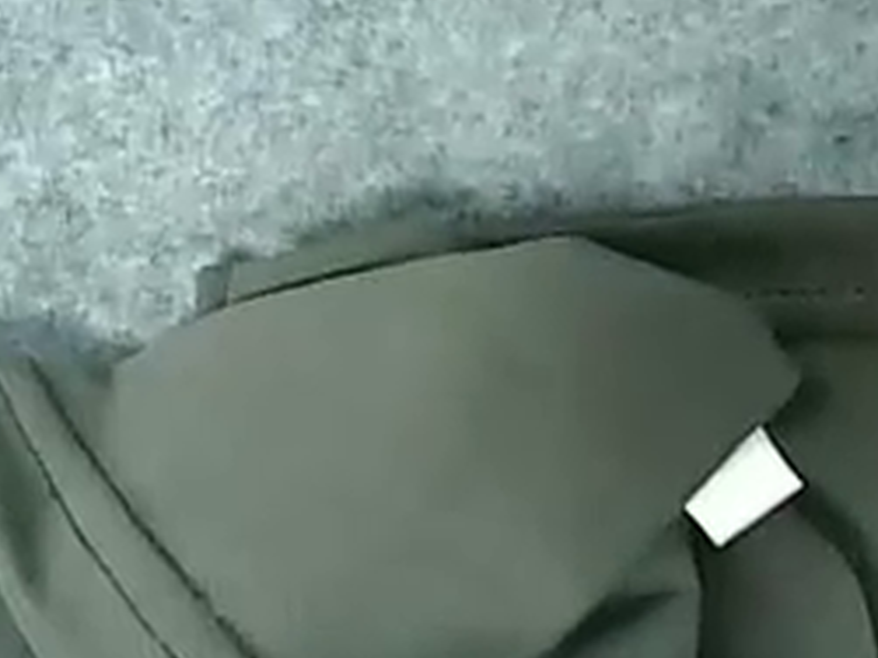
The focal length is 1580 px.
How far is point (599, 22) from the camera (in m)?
0.222
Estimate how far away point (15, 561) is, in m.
0.209
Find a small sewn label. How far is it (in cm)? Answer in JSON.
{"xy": [757, 477], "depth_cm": 20.0}
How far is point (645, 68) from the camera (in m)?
0.221
